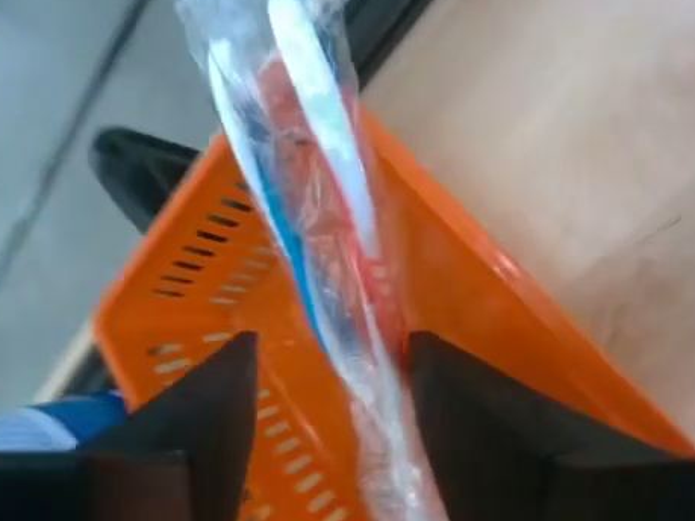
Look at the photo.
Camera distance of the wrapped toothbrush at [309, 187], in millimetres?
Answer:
The camera is 109 mm from the wrapped toothbrush at [309, 187].
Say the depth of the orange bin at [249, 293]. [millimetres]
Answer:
I'd estimate 177 mm.
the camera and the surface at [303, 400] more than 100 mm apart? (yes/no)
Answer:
yes
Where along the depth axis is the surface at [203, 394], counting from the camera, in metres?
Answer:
It's about 0.070 m away.
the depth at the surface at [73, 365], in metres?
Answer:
That's 0.227 m.
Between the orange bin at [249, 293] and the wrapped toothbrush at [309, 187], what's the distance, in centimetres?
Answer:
Close to 7.9 cm.
